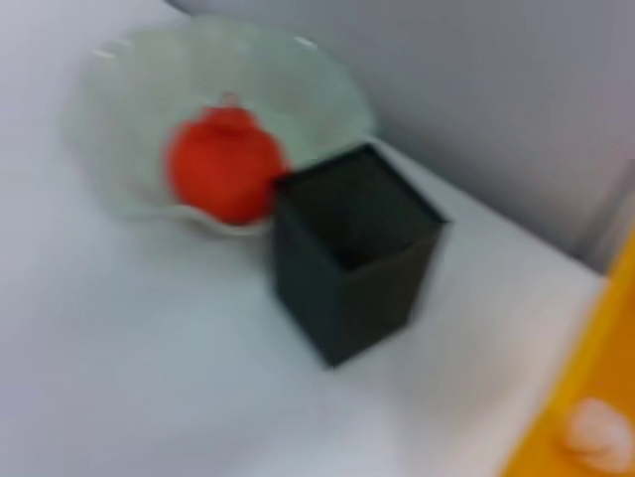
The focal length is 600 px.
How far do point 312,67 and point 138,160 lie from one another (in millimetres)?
154

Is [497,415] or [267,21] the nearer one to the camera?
[497,415]

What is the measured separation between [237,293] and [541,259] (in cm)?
22.6

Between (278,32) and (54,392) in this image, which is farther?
(278,32)

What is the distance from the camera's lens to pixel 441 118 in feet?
1.553

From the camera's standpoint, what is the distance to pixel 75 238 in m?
0.421

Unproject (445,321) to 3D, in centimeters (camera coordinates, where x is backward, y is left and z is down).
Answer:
(-40.9, -8.3, 5.5)

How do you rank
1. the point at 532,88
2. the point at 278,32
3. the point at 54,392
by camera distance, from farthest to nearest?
the point at 278,32, the point at 532,88, the point at 54,392

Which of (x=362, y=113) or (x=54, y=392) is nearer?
(x=54, y=392)

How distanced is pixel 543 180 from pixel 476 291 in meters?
0.099

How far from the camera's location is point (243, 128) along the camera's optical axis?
407mm

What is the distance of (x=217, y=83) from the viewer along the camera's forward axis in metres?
0.506

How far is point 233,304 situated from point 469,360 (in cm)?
15.9

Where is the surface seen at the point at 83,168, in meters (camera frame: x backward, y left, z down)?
(-0.460, 0.182, -0.054)

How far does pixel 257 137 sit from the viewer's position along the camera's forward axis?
413 millimetres

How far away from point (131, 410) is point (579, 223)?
33.6cm

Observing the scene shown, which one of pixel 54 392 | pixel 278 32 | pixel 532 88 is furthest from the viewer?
pixel 278 32

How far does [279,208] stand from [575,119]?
0.709 ft

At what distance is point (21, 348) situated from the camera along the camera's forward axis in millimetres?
369

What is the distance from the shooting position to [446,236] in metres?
0.457

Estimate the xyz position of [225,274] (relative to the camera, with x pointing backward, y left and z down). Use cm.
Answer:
(-41.5, 6.8, 2.4)

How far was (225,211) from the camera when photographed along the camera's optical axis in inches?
16.01

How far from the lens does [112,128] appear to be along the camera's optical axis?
0.444 metres
